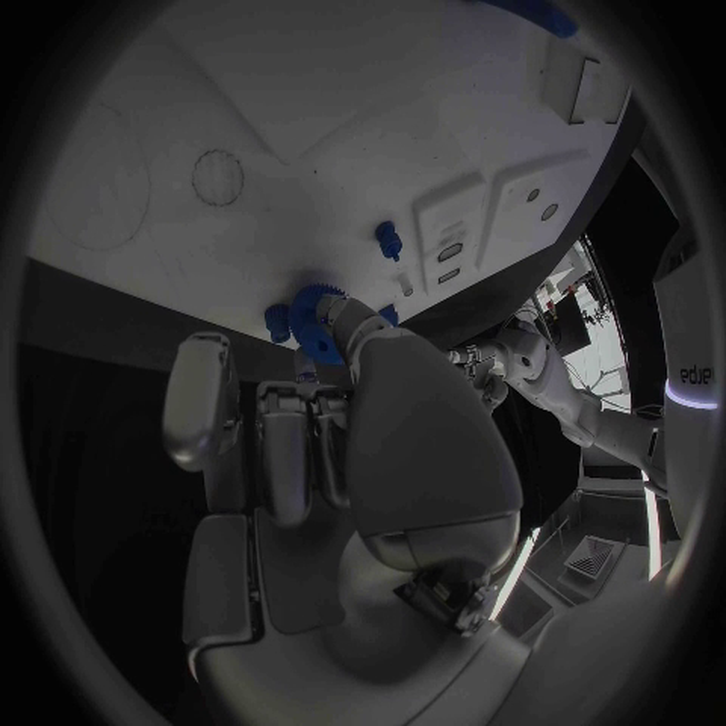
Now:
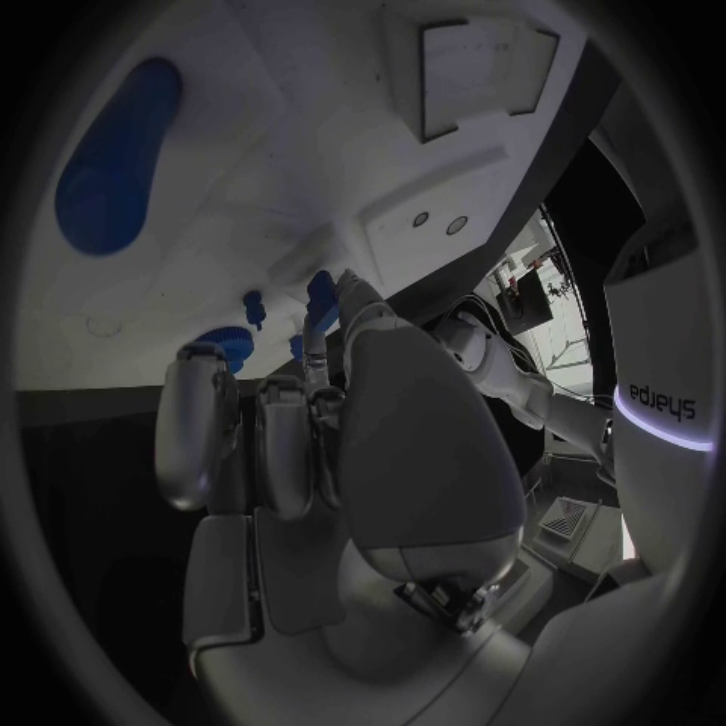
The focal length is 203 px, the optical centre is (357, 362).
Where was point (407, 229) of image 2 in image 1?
[522, 202]
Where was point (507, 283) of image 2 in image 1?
[545, 307]
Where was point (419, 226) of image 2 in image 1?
[530, 202]
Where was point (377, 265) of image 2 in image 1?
[491, 234]
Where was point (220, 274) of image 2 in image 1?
[384, 173]
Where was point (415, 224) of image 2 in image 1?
[528, 199]
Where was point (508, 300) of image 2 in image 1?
[546, 324]
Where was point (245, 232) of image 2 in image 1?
[430, 137]
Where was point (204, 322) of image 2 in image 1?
[330, 238]
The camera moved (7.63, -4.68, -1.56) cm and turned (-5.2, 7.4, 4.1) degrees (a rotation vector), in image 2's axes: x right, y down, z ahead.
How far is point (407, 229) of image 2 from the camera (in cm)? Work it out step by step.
Match in image 1: (522, 202)
Lens distortion: too large to triangulate
Depth ~ 13.6 cm
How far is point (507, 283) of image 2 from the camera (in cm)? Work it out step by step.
Match in image 1: (545, 307)
Lens distortion: too large to triangulate
Depth ~ 130.9 cm
